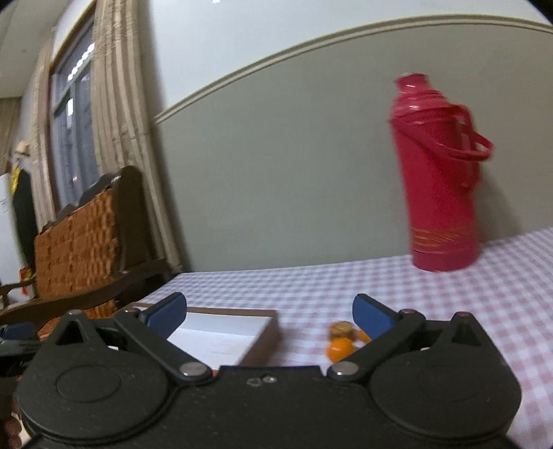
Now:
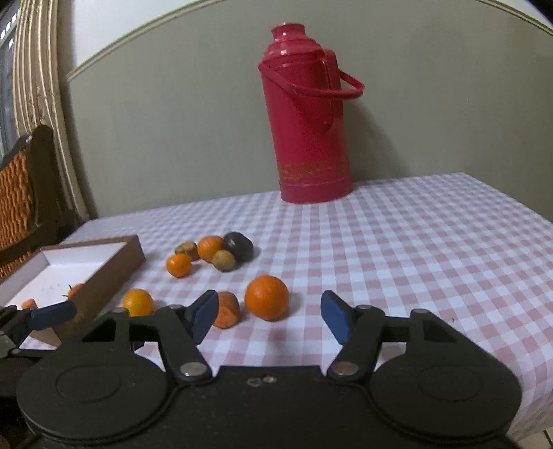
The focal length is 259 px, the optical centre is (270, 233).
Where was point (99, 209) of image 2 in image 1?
[195, 262]
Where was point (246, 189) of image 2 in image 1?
[369, 252]
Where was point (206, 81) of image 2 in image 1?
[324, 134]
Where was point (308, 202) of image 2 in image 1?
[443, 270]
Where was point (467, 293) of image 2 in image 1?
out of view
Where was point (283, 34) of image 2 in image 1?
[409, 86]
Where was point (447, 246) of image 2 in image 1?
out of view
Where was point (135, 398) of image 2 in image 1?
on the gripper
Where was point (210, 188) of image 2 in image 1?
[328, 250]
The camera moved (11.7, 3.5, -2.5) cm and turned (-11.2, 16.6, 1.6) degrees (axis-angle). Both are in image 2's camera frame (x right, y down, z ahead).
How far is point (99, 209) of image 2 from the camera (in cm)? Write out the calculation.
In image 1: (195, 262)
Lens distortion: too large to triangulate
Depth by eye ~ 75.5 cm
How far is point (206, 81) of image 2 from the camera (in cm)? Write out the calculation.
In image 1: (324, 134)
Lens distortion: too large to triangulate
Depth by eye ~ 54.3 cm
